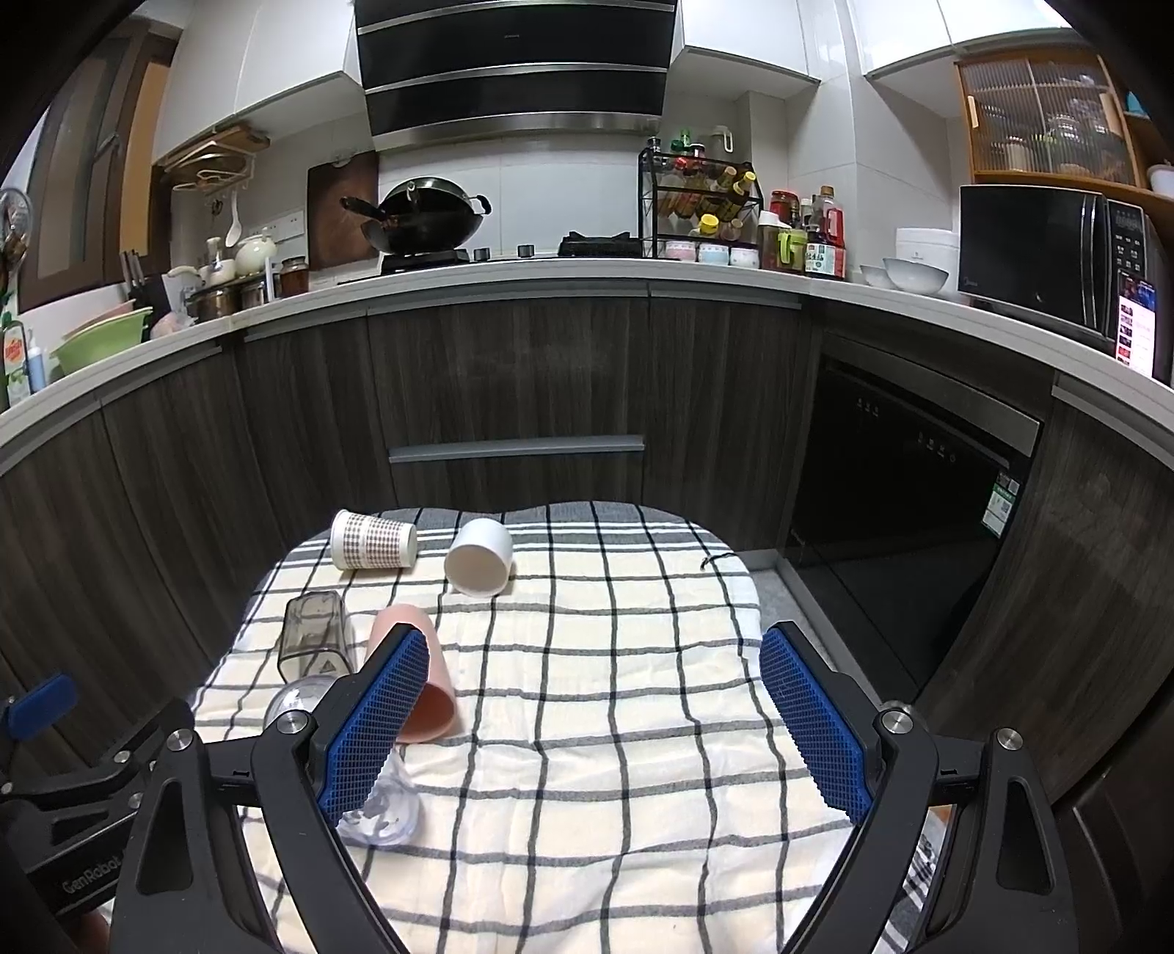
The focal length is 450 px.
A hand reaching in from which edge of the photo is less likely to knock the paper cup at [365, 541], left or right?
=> right
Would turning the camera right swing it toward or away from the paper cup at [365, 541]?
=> away from
